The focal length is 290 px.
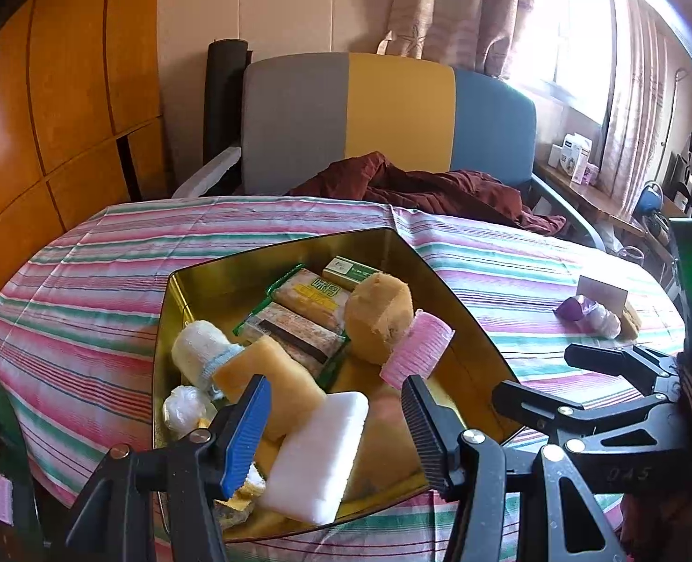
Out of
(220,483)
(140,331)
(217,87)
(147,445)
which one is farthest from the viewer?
(217,87)

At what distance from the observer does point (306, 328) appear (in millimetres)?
267

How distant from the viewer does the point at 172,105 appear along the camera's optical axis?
3.294ft

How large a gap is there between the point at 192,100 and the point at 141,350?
4.203ft

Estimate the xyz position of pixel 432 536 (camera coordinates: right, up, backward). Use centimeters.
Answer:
(6.7, -18.4, -14.1)

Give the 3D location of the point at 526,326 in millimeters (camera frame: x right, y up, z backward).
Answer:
(231, -54, -312)

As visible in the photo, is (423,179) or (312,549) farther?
(423,179)

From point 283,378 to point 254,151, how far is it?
38.00 inches

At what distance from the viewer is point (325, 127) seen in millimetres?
886

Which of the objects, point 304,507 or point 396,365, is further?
point 396,365

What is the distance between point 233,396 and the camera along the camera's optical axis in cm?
17.9

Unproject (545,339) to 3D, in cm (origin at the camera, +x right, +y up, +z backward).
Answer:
(25.6, -6.9, -29.8)

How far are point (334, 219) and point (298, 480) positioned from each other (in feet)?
1.296

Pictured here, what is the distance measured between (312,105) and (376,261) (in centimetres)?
76.5

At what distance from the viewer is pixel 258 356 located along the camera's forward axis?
0.182 metres

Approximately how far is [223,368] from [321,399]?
73 mm

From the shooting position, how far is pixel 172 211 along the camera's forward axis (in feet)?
1.654

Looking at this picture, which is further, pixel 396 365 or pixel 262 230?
pixel 262 230

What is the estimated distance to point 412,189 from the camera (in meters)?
0.629

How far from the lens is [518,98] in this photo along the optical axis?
31.48 inches

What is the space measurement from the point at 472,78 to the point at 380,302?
1048mm

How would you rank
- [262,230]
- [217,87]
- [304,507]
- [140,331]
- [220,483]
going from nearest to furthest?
[220,483] < [304,507] < [140,331] < [262,230] < [217,87]

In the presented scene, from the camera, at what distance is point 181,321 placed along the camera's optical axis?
27.8cm
